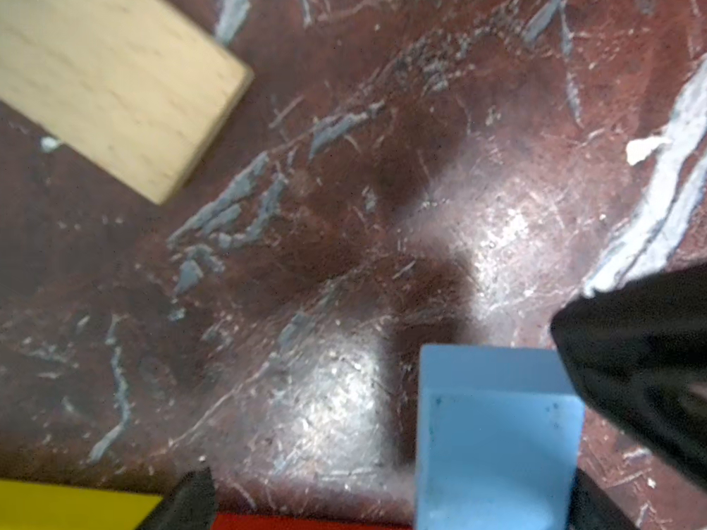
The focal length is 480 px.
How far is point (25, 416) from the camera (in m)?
0.110
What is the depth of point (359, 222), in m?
0.111
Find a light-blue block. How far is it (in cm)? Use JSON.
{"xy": [503, 411], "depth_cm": 8.3}
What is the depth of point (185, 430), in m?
0.117
